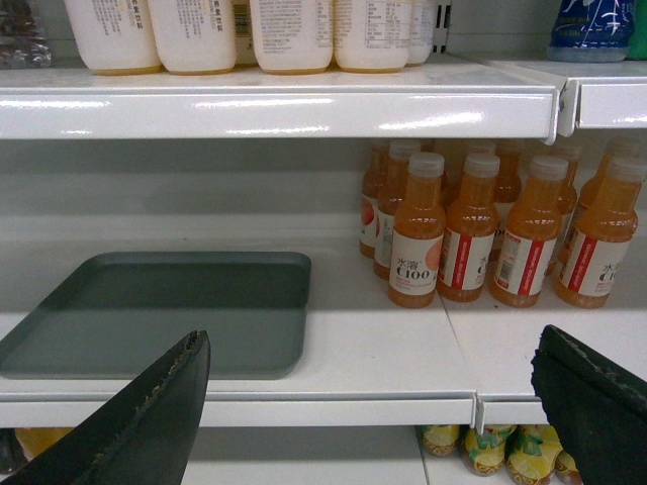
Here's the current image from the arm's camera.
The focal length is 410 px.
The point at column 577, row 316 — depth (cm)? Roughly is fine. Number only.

52

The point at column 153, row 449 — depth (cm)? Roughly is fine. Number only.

7

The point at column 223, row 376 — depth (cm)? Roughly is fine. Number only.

42

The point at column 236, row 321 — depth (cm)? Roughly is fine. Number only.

50

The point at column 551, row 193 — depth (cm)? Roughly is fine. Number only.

47

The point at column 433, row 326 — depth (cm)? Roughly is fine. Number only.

50

